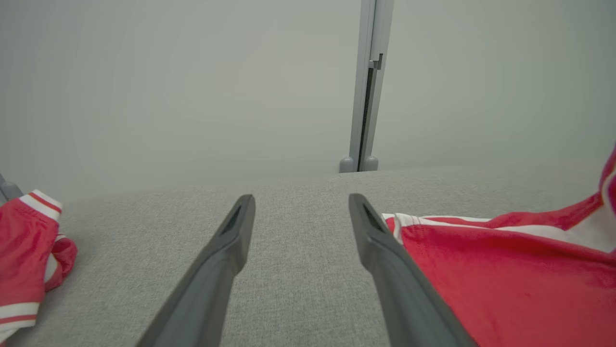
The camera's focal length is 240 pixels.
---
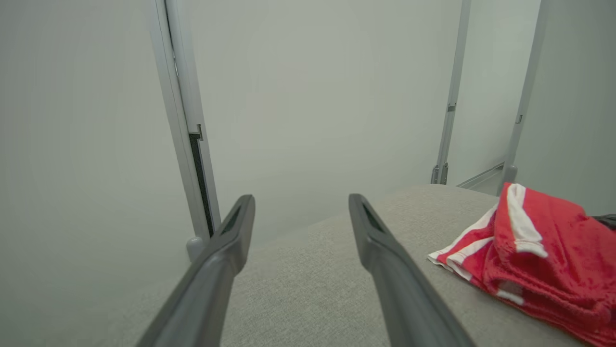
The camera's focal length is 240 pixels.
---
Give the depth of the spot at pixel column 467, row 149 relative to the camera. The spot at pixel column 467, row 149 sits about 118.8 centimeters away.
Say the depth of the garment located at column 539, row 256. About 18.8 centimeters from the camera.
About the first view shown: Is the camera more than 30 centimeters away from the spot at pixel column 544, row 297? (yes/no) No.
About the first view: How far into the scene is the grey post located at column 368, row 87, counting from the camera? The camera is 60.7 centimeters from the grey post located at column 368, row 87.
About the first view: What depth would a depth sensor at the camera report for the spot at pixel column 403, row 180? Maybe 33.6 centimeters.
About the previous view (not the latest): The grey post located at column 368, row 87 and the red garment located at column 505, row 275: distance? Around 53.5 centimeters.
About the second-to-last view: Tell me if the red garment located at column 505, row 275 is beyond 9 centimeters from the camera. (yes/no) Yes.
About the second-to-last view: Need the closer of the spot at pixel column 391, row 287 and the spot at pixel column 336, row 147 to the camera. Pretty sure it's the spot at pixel column 391, row 287.
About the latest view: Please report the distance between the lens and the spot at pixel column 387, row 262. Estimated at 7.6 centimeters.
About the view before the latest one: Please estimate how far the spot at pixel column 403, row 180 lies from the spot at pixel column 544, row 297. Just about 19.6 centimeters.
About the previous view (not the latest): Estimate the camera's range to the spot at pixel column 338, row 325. It's about 15.9 centimeters away.
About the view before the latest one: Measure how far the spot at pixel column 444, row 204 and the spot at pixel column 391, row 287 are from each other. Looks like 24.6 centimeters.
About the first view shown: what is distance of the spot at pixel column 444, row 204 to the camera 27.4 centimeters.
